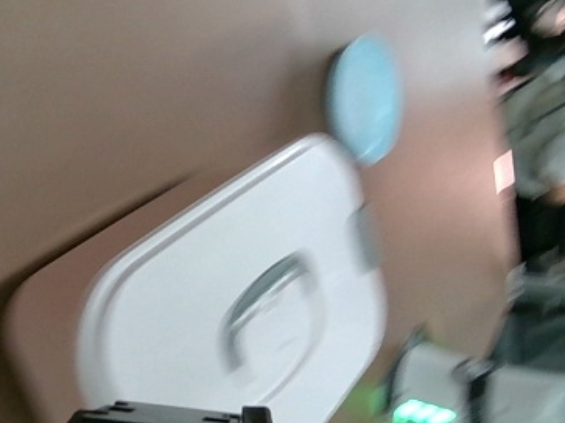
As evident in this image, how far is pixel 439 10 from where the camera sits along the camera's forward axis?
3.920ft

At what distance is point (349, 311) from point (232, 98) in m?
0.272

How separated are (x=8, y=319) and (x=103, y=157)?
16.6 cm

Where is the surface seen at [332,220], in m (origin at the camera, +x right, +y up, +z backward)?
(0.043, -0.008, -0.556)

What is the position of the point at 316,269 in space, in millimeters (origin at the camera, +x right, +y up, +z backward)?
(28, -51, -533)

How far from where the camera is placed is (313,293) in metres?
0.529

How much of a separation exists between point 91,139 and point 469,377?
0.735 metres

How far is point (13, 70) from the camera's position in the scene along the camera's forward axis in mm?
456

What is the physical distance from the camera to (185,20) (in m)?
0.617

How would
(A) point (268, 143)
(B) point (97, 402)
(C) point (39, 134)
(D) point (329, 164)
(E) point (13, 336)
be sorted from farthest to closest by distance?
(A) point (268, 143) → (D) point (329, 164) → (C) point (39, 134) → (E) point (13, 336) → (B) point (97, 402)

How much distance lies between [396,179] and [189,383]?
2.321 feet

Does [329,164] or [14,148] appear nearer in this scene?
[14,148]

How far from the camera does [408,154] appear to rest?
3.562 feet

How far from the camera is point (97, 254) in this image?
40.4 cm

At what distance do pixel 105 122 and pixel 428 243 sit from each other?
0.780m

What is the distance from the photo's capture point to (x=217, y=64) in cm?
65.8

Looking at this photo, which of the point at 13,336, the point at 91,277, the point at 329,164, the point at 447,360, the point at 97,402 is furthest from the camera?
the point at 447,360

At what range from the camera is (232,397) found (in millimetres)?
444

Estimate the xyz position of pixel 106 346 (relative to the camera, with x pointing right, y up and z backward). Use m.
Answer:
(-0.105, -0.080, -0.350)

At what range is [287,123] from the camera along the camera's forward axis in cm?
77.3

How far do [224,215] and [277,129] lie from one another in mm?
336

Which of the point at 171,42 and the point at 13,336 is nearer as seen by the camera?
the point at 13,336

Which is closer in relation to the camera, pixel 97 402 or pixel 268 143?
pixel 97 402
